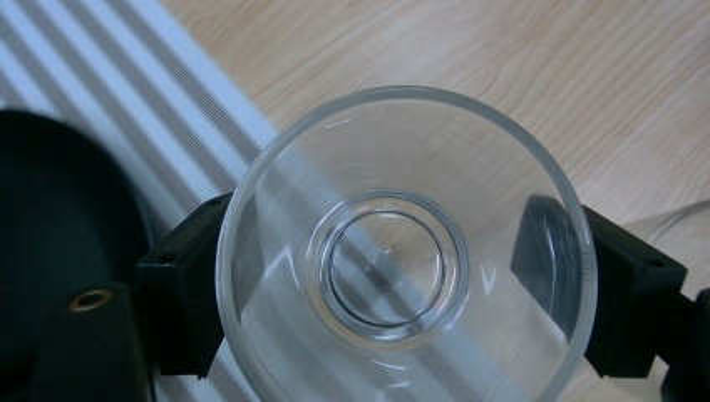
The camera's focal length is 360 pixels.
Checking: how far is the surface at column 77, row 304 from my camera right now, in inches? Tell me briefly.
From the lens, the surface at column 77, row 304 is about 2.5 in away.
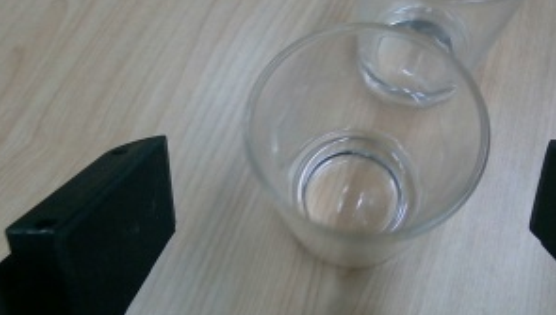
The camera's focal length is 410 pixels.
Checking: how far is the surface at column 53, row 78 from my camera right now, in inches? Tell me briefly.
From the lens, the surface at column 53, row 78 is about 9.7 in away.
